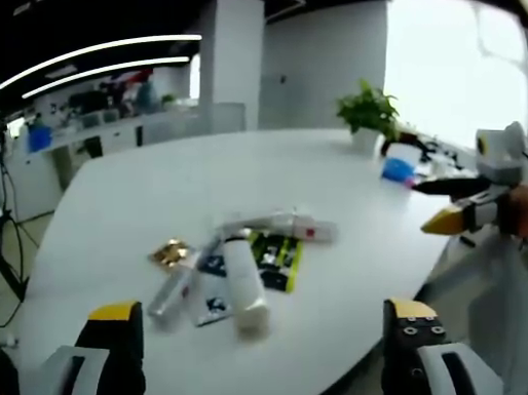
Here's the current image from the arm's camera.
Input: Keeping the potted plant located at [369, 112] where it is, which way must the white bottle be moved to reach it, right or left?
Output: Right
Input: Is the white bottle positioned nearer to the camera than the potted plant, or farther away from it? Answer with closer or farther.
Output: Closer
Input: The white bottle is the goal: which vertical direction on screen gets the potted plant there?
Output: Down
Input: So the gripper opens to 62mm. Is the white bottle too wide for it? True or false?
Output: False
